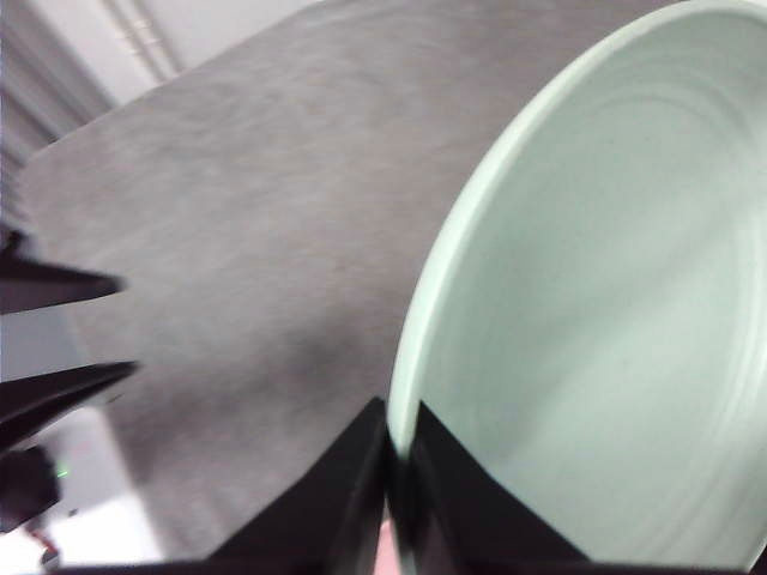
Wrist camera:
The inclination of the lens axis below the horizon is 66 deg.
